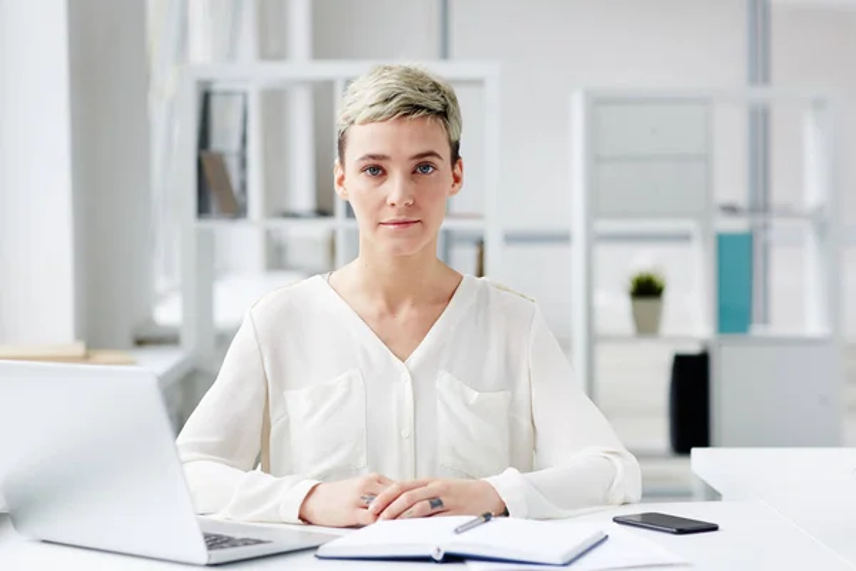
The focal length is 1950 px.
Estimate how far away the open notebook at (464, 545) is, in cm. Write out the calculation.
Edges: (343, 535), (600, 543)
Physical span across the line of sight ~ 26.0 cm
Span in the image = sqrt((600 - 343)**2 + (543 - 535)**2) = 257 px
Distance from the camera = focal length * physical span / span in the image = 1950 * 26.0 / 257 = 197.3 cm
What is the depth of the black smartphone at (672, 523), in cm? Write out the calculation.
Edges: (618, 515), (714, 531)
Physical span across the line of sight ~ 10.6 cm
Span in the image = sqrt((714 - 618)**2 + (531 - 515)**2) = 97 px
Distance from the camera = focal length * physical span / span in the image = 1950 * 10.6 / 97 = 213.1 cm
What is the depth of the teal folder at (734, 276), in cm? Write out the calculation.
Edges: (734, 232), (734, 333)
Physical span across the line of sight ~ 25.5 cm
Span in the image = 333 - 232 = 101 px
Distance from the camera = focal length * physical span / span in the image = 1950 * 25.5 / 101 = 492.3 cm
